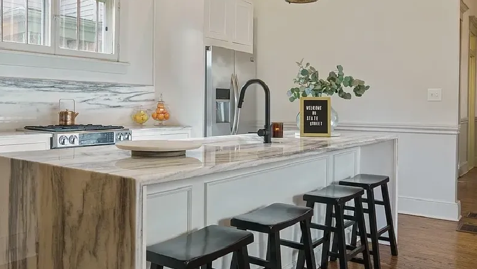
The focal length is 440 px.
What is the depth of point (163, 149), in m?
1.804
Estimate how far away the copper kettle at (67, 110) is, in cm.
399.2
